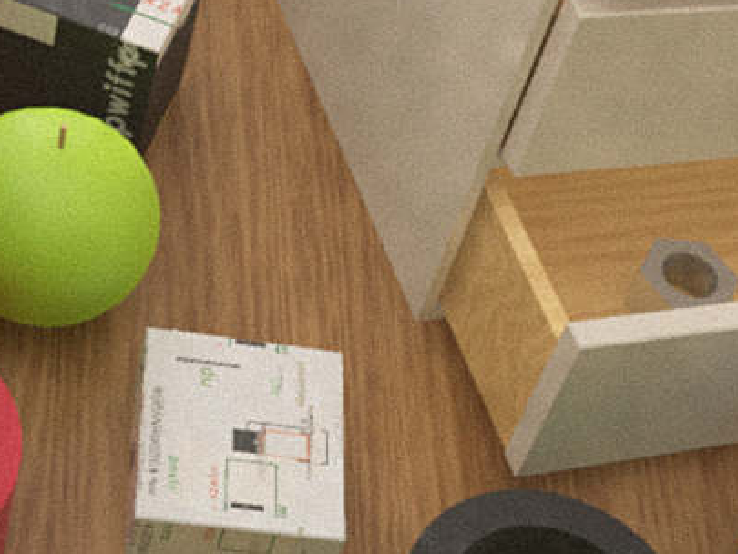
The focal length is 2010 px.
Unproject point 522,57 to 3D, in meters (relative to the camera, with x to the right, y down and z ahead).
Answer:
(0.053, -0.076, 0.699)

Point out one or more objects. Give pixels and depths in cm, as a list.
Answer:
- nut [682,272]: 83.4 cm
- box [237,456]: 70.7 cm

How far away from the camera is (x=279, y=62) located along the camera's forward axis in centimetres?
88.5

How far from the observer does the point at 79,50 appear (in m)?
0.775

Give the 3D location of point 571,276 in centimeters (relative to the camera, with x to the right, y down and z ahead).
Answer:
(8.4, 0.0, 83.0)

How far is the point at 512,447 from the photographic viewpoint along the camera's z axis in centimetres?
75.4

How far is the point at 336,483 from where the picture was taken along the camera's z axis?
70.9cm

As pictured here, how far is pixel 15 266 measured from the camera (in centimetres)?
71.0

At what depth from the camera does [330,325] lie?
0.793m

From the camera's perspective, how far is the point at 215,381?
72.6 cm

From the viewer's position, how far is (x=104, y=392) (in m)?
0.745
